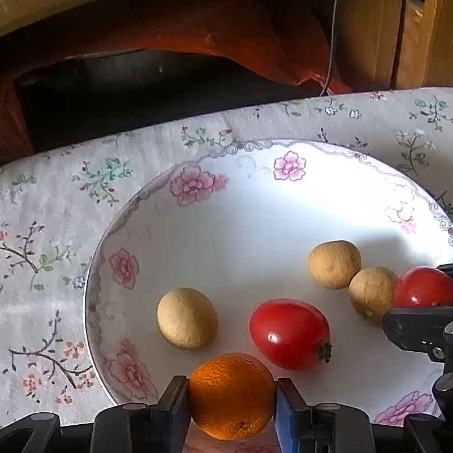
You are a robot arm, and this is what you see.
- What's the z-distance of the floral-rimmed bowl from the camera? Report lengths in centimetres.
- 23.4 centimeters
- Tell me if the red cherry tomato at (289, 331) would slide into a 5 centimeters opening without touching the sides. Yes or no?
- yes
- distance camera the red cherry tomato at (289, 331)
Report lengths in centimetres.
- 17.2 centimeters
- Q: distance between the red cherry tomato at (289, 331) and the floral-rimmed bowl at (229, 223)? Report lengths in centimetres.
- 8.6 centimeters
